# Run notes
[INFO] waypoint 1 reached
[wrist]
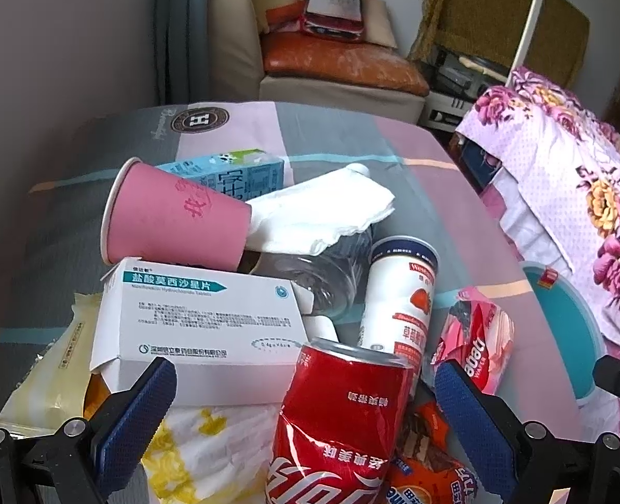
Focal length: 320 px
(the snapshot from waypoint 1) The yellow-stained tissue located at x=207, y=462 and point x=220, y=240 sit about 4.9 inches from each other.
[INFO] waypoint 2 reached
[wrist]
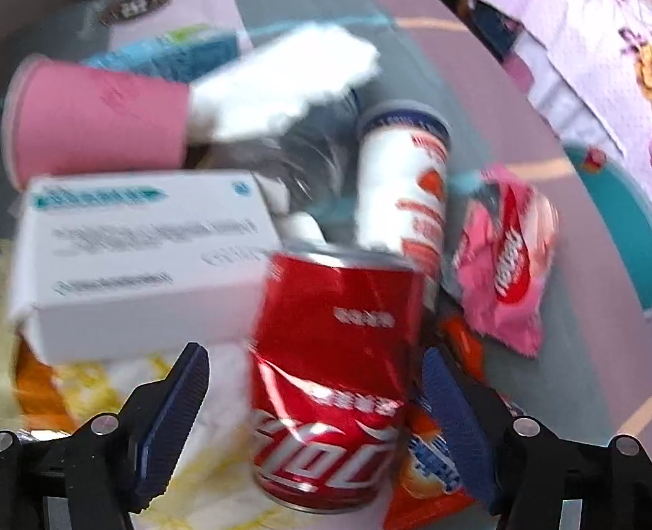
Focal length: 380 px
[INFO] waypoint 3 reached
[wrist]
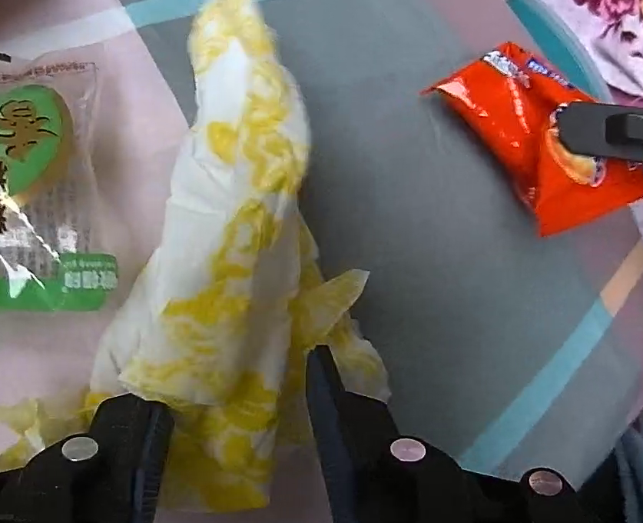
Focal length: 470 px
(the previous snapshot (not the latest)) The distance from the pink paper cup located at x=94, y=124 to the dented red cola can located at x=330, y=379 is 5.5 inches.
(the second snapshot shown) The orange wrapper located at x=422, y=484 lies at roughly 5.1 inches from the camera.
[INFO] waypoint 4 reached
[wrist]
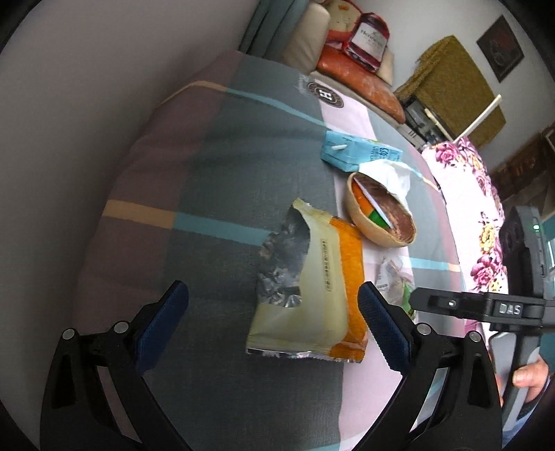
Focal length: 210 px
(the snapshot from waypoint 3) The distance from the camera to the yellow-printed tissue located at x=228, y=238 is 4.1 inches.
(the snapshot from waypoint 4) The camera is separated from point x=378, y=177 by 8.6 inches.
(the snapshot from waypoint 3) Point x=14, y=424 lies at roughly 4.1 inches from the camera.
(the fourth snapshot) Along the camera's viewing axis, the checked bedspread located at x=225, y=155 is 7.7 inches out.
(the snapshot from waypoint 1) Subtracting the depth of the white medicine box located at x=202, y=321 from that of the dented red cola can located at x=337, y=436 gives -1.1 inches.
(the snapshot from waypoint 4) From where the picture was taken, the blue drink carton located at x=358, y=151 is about 8.4 inches away.
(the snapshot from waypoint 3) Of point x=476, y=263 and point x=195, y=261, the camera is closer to point x=195, y=261.
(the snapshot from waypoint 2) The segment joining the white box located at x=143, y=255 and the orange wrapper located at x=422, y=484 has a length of 5.5 inches.
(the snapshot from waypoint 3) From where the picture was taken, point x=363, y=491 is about 3.0 inches away.
